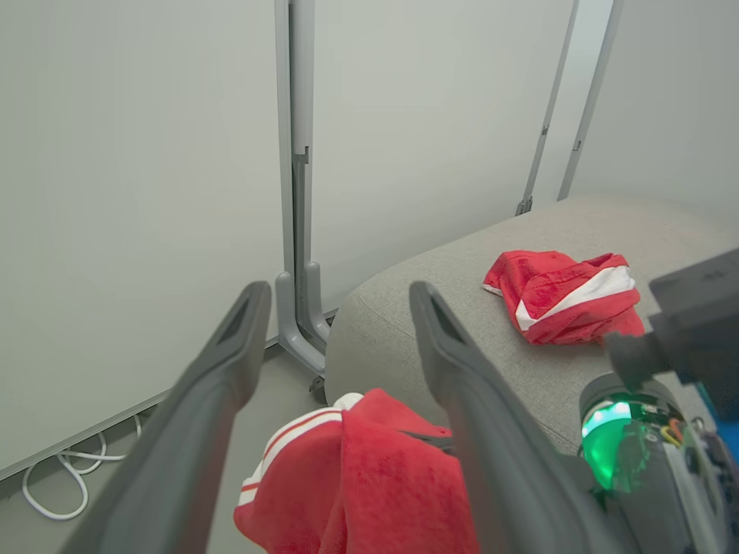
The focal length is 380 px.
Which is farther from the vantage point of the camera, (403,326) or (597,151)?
(597,151)

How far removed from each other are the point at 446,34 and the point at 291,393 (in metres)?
0.893

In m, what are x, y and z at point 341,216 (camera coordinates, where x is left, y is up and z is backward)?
(0.064, 0.139, -0.861)

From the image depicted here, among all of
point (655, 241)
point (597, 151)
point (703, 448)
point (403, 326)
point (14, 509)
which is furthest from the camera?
point (597, 151)

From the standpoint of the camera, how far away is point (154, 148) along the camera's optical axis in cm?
52.9

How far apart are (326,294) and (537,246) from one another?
493 millimetres

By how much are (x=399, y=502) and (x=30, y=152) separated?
572mm

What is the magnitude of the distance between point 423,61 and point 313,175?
0.375 meters

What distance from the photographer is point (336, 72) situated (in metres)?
0.696

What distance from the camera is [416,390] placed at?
469 mm

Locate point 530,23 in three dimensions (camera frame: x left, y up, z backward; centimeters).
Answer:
(-46.4, 73.0, -105.5)

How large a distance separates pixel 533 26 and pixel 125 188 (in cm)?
116.6

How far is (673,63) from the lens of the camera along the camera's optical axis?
1.035 meters

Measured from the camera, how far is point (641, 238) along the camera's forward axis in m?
0.735

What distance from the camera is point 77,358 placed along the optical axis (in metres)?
0.563

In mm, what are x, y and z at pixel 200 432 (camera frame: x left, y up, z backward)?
(30, -28, -65)

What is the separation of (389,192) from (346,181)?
0.154m

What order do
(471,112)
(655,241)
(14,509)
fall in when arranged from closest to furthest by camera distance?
(14,509), (655,241), (471,112)

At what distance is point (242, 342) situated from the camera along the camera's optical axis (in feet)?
0.264

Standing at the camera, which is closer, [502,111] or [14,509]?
[14,509]

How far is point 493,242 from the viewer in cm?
70.9

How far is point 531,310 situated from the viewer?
454mm

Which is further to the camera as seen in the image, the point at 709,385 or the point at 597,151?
the point at 597,151
